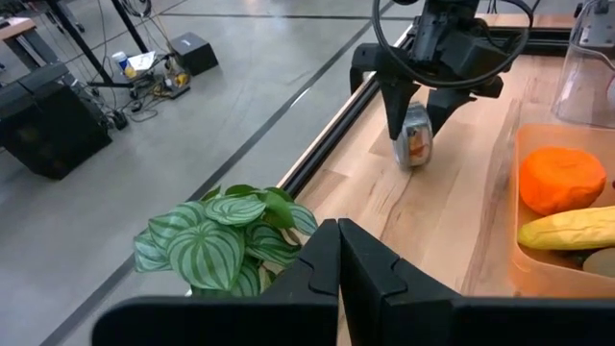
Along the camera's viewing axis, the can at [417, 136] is 38.6 cm out.
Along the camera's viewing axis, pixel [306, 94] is 224.4 cm out.
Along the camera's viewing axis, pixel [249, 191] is 34.7 cm out.
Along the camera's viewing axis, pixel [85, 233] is 175.7 cm out.
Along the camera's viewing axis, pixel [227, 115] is 228.5 cm out.
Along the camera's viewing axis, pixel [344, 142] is 49.9 cm out.
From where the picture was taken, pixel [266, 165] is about 180.1 cm away.
